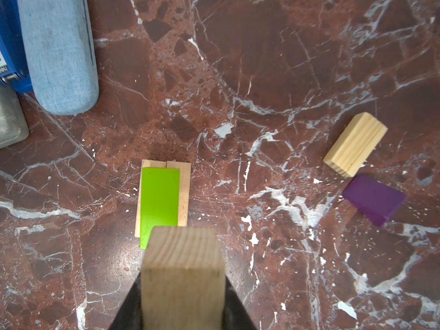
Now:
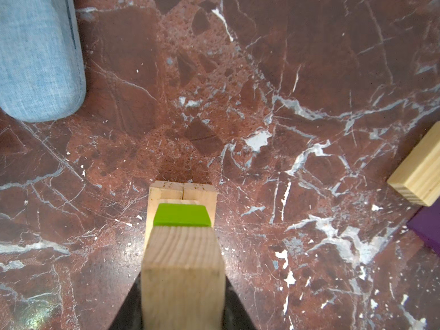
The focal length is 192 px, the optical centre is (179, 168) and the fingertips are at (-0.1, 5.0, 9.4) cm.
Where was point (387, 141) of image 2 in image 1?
[320, 130]
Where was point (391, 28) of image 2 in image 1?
[314, 50]
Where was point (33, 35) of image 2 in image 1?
[66, 56]
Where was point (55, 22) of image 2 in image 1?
[81, 48]
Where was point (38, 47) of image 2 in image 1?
[69, 63]
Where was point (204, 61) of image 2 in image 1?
[183, 73]
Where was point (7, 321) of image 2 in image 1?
[27, 276]
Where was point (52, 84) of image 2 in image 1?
[76, 87]
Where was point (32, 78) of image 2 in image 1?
[64, 84]
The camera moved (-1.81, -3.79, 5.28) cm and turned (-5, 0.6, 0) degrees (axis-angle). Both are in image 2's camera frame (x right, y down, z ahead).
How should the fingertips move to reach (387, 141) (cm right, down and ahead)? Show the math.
Match in image 1: (320, 130)
Lens distortion: small
With the camera's turn undone = (320, 130) rotated by (5, -0.6, 0) degrees = (320, 113)
Parallax in x = 320 - 387 = -67 px
Pixels from centre = 320 - 179 = 141 px
Depth = (focal length * move right - pixels from centre * move ahead) / parallax = (192 * (-1.81) - 141 * 5.28) / (-67) = (-347.52 - 744.48) / (-67) = -1092 / (-67) = 16.3 cm
Right of the camera = (x - centre x) * depth / focal length = (387 - 179) * 16.3 / 192 = 17.7 cm
Down from the camera = (y - centre y) * depth / focal length = (141 - 168) * 16.3 / 192 = -2.3 cm
From the fingertips = (right, down, depth) - fingertips = (17.7, -2.3, 16.3) - (-0.1, 5.0, 9.4) = (17.8, -7.3, 6.9) cm
Between the fingers? no
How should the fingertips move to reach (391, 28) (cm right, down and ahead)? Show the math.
Match in image 1: (314, 50)
Lens distortion: small
With the camera's turn undone = (314, 50) rotated by (5, -0.6, 0) degrees = (319, 27)
Parallax in x = 319 - 391 = -72 px
Pixels from centre = 319 - 179 = 140 px
Depth = (focal length * move right - pixels from centre * move ahead) / parallax = (192 * (-1.81) - 140 * 5.28) / (-72) = (-347.52 - 739.2) / (-72) = -1086.72 / (-72) = 15.1 cm
Right of the camera: about 16.7 cm
Down from the camera: about -10.4 cm
From the fingertips = (right, down, depth) - fingertips = (16.7, -10.4, 15.1) - (-0.1, 5.0, 9.4) = (16.8, -15.4, 5.7) cm
Between the fingers? no
